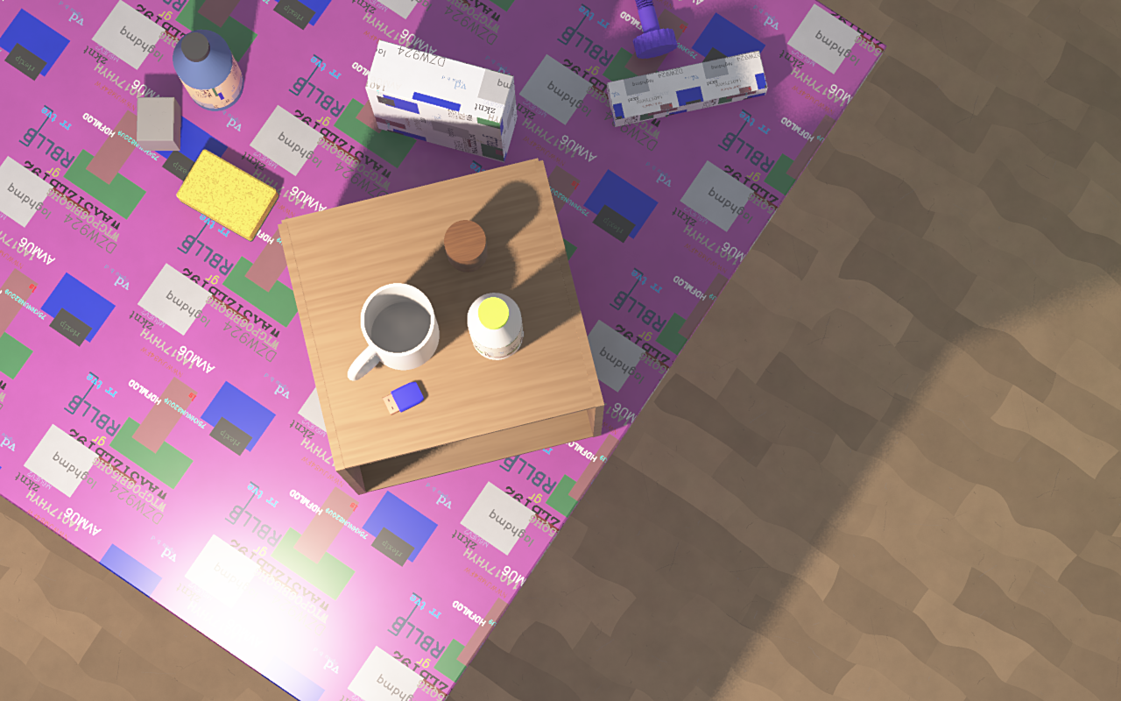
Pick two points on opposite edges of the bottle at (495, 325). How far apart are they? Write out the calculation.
Physical size ≈ 5.2 cm
Opposite edges: (469, 331), (521, 321)
Apparent size = √((521 − 469)² + (331 − 321)²) = 53 px
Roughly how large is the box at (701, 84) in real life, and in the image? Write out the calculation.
Physical size ≈ 17.7 cm
Opposite edges: (610, 104), (763, 72)
Apparent size = √((763 − 610)² + (104 − 72)²) = 156 px
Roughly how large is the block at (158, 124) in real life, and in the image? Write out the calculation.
Physical size ≈ 5.9 cm
Opposite edges: (158, 97), (158, 150)
Apparent size = 150 − 97 = 53 px
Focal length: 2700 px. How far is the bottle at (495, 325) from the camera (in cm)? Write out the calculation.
Depth = focal length × physical size ÷ apparent size = 2700 × 5.2 ÷ 53 = 264.9 cm
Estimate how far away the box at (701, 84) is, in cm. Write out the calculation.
Depth = focal length × physical size ÷ apparent size = 2700 × 17.7 ÷ 156 = 306.3 cm
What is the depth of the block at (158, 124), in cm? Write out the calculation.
Depth = focal length × physical size ÷ apparent size = 2700 × 5.9 ÷ 53 = 300.6 cm
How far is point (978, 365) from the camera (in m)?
3.794
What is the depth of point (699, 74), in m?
3.061
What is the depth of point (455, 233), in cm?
270.6
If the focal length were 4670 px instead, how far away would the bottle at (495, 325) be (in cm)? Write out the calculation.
Depth = focal length × physical size ÷ apparent size = 4670 × 5.2 ÷ 53 = 458.2 cm
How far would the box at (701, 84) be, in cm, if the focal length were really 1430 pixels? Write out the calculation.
Depth = focal length × physical size ÷ apparent size = 1430 × 17.7 ÷ 156 = 162.2 cm
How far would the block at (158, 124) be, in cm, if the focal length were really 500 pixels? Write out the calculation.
Depth = focal length × physical size ÷ apparent size = 500 × 5.9 ÷ 53 = 55.7 cm
